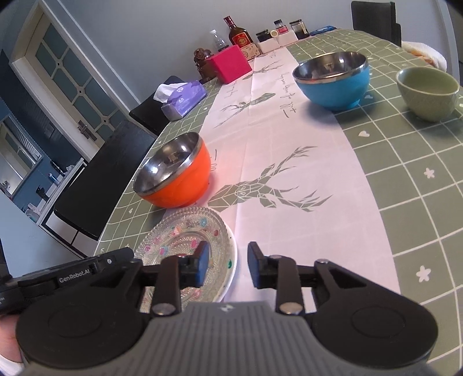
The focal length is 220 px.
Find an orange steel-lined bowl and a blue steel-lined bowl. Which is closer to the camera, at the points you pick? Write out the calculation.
Orange steel-lined bowl: pixel (174, 178), depth: about 26.4 cm
Blue steel-lined bowl: pixel (335, 80), depth: about 23.0 cm
Depths: 23.0 < 26.4
Answer: blue steel-lined bowl
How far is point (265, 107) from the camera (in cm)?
42.0
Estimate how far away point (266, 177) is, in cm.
27.7
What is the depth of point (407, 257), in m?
0.122
